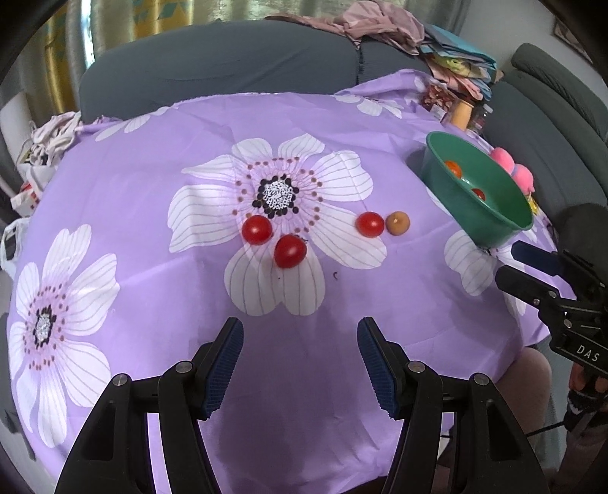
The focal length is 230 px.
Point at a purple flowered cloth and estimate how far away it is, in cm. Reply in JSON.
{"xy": [136, 263], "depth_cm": 17.9}
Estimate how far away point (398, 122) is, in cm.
40.6
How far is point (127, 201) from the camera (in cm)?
21.4
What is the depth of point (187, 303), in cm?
15.4
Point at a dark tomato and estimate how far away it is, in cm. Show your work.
Pixel: (290, 251)
Edge pixels: (276, 264), (301, 239)
Span in the image = √((301 - 276)² + (264 - 239)²) = 35 px
Real span ≈ 3.0 cm
Distance from the camera = focal length · real span / span in the image = 230 · 3.0 / 35 = 19.7 cm
